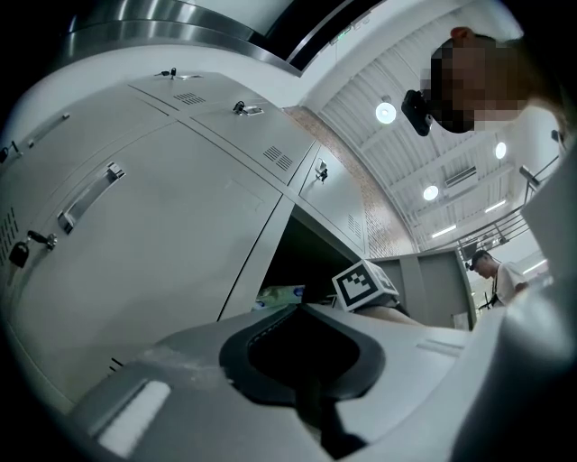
[INFO] the surface at (335,219) depth from viewpoint: 34cm
[INFO] more distant of the surface at (343,130) / the surface at (222,317): The surface at (343,130)
[INFO] greater camera distance (the surface at (333,291), the surface at (243,286)): The surface at (333,291)
[INFO] estimated 3D distance, the surface at (333,291) to the surface at (335,219): 21cm
[INFO] the surface at (222,317)–the surface at (343,130) distance: 412cm
[INFO] range to the surface at (389,243): 182cm
[INFO] the surface at (317,114) observed depth: 274cm
